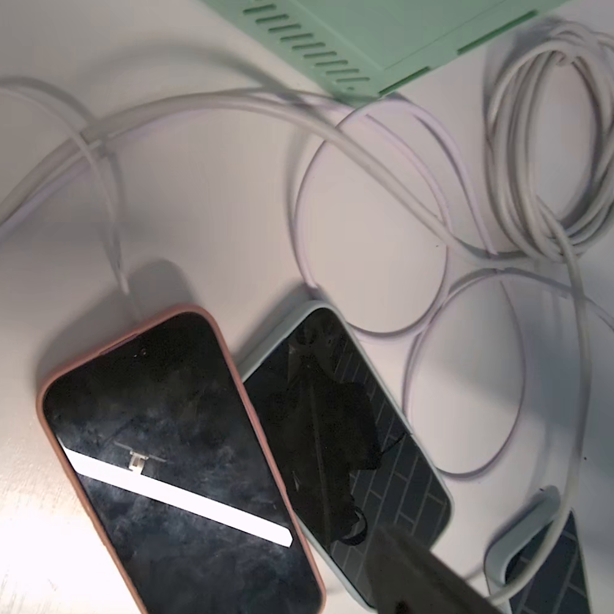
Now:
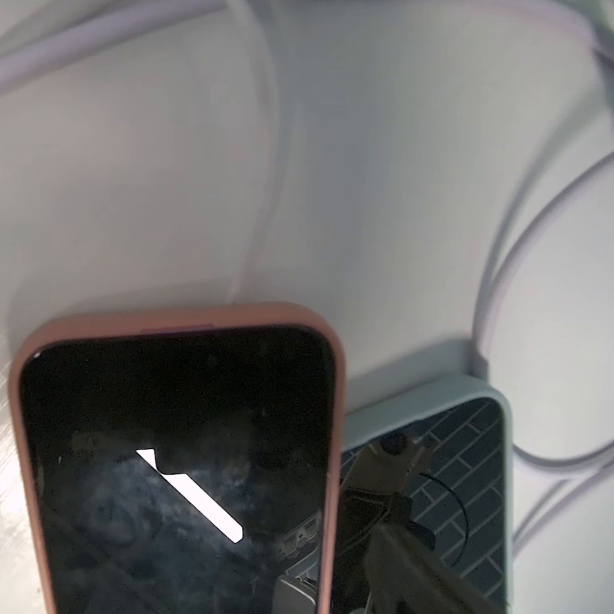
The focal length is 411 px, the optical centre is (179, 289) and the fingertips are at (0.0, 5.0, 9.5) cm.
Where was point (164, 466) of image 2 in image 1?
[142, 427]
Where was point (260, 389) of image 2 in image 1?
[177, 354]
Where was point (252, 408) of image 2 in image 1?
[177, 369]
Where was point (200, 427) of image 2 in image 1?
[153, 392]
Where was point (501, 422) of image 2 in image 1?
[337, 318]
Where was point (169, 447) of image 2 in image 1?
[141, 411]
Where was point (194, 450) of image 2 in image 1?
[157, 407]
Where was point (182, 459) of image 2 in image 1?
[152, 417]
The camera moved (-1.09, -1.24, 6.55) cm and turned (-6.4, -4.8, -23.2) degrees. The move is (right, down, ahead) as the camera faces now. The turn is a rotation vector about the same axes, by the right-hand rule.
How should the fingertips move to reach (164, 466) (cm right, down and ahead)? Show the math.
In image 1: (142, 427)
Lens distortion: small
Corrected for the turn = (142, 427) rotated by (6.4, 4.8, 23.2) degrees = (136, 360)
Parallax in y = 360 - 466 = -106 px
Pixels from centre = 360 - 289 = 71 px
Depth = (focal length * move down - pixels from centre * move ahead) / parallax = (411 * (-1.24) - 71 * 6.55) / (-106) = (-509.64 - 465.05) / (-106) = -974.69 / (-106) = 9.2 cm
Right of the camera ~ -0.3 cm
Down from the camera ~ 3.7 cm
Offset = (right, down, depth) - fingertips = (-0.3, 3.7, 9.2) - (0.0, 5.0, 9.5) = (-0.3, -1.3, -0.3) cm
Between the fingers? maybe
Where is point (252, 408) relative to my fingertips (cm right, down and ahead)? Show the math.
In image 1: (177, 369)
Lens distortion: small
Corrected for the turn = (177, 369) rotated by (6.4, 4.8, 23.2) degrees = (189, 323)
Parallax in y = 323 - 408 = -85 px
Pixels from centre = 323 - 289 = 34 px
Depth = (focal length * move down - pixels from centre * move ahead) / parallax = (411 * (-1.24) - 34 * 6.55) / (-85) = (-509.64 - 222.7) / (-85) = -732.34 / (-85) = 8.6 cm
Right of the camera ~ 1.5 cm
Down from the camera ~ 2.3 cm
Offset = (right, down, depth) - fingertips = (1.5, 2.3, 8.6) - (0.0, 5.0, 9.5) = (1.5, -2.7, -0.9) cm
Between the fingers? no
